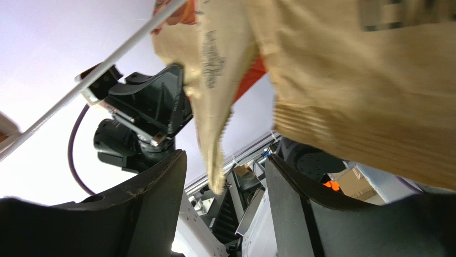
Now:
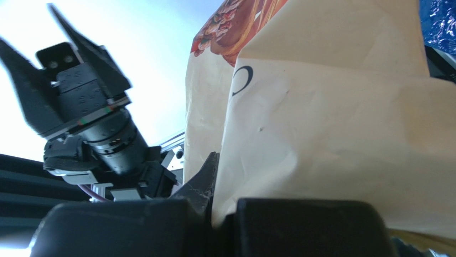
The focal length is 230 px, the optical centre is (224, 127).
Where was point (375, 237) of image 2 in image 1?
on the gripper
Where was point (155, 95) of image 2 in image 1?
hidden
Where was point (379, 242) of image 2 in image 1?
on the gripper
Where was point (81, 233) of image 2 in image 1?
on the gripper
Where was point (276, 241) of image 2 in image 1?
on the gripper
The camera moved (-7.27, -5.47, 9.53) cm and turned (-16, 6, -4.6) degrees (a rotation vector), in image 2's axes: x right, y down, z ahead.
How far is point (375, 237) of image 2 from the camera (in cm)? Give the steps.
Match in image 1: it moves with the camera, so can't triangulate
Estimated depth ≈ 3.1 cm
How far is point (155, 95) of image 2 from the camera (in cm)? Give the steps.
Match in image 1: hidden, so can't triangulate
Estimated depth ≈ 61.4 cm
